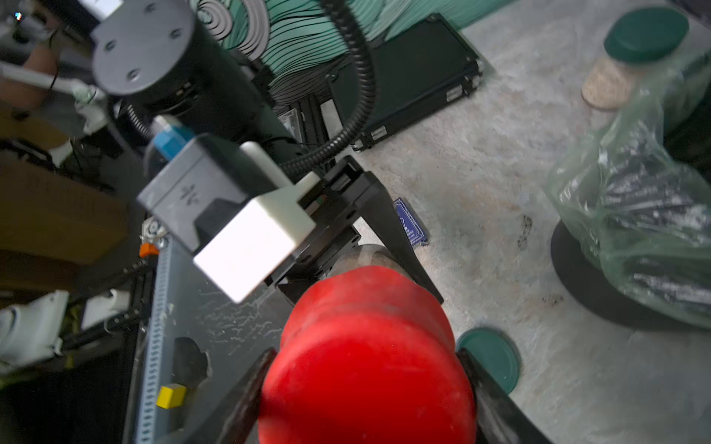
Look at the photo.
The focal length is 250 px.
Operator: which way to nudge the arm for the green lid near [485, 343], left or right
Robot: Right
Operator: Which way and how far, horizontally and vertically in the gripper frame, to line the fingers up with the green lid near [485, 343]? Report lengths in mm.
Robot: Right by 174 mm; down by 220 mm
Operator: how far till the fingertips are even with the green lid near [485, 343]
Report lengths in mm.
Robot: Approx. 185 mm
